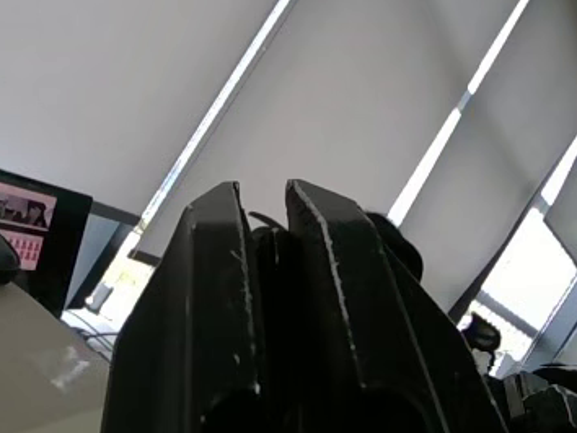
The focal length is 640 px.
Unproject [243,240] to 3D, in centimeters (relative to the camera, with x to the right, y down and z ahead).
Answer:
(-0.5, 0.3, 7.5)

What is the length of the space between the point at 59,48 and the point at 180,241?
87.5 centimetres

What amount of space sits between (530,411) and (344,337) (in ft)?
0.369

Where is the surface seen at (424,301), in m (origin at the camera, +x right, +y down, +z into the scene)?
(0.014, 0.009, 0.072)

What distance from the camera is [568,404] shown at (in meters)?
0.155

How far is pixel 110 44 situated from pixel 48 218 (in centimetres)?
27.3

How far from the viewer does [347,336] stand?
0.064 metres

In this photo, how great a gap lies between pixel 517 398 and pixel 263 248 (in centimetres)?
10.8

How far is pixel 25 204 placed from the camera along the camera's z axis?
0.859m

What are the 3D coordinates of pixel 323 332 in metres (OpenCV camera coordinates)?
(0.003, 0.012, 0.067)

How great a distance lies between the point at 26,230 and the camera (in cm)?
87.1

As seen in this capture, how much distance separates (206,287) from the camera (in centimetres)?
6.7

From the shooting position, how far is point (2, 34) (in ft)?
2.598

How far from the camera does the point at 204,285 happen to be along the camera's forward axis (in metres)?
0.067

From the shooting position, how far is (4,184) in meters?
0.829

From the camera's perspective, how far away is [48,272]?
91.8cm
